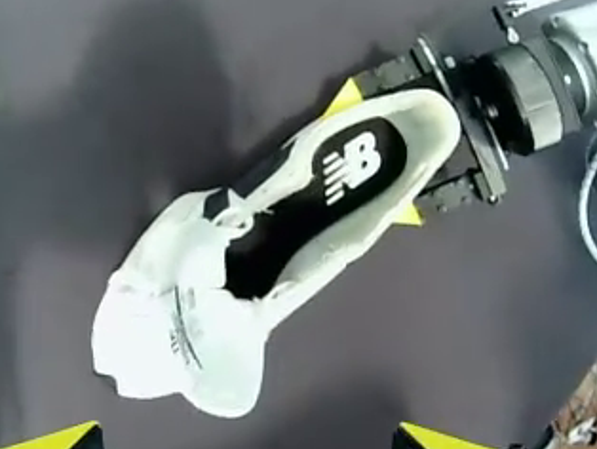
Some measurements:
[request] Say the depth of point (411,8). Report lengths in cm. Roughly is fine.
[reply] Close to 37 cm.
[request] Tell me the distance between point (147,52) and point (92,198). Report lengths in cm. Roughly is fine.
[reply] It comes to 13 cm.
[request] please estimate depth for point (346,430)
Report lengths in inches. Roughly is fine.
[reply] I'd estimate 13 in.
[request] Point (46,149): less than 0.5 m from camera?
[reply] Yes.
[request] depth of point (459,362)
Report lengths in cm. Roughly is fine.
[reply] The camera is 35 cm from point (459,362).
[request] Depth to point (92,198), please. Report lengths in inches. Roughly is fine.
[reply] Depth: 11 in.
